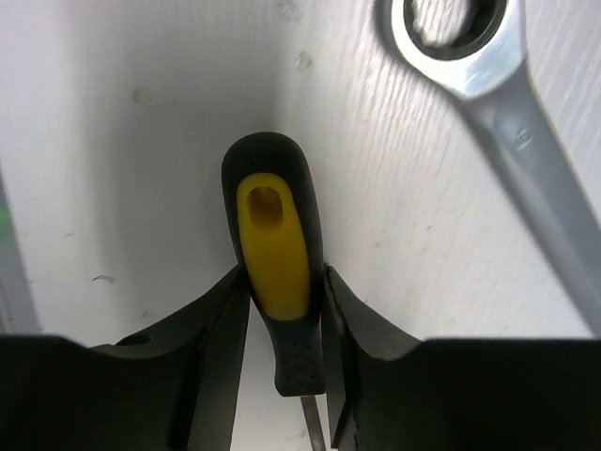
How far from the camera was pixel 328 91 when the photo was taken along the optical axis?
118 mm

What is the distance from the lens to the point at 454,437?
0.034 meters

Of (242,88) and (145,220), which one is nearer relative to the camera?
(242,88)

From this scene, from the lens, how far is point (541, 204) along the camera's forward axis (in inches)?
5.21

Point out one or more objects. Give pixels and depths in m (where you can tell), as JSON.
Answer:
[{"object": "silver ring wrench", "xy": [498, 85]}, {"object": "yellow-and-black screwdriver handle", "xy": [272, 249], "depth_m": 0.113}]

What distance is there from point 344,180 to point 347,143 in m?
0.013

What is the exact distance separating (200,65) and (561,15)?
10.9 centimetres

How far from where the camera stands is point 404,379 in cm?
4.4

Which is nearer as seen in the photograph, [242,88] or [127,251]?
[242,88]

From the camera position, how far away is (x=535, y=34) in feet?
0.358

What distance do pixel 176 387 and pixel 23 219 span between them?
119mm

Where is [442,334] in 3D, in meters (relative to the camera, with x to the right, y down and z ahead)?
(0.063, 0.046, 0.163)

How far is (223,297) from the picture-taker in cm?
10.6

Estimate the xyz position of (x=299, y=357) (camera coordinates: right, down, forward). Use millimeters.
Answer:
(-1, 49, 143)

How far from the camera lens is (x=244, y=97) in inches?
4.71

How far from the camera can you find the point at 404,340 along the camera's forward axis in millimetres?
74

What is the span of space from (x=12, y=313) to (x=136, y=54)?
0.131m

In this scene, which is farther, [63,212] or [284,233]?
[63,212]
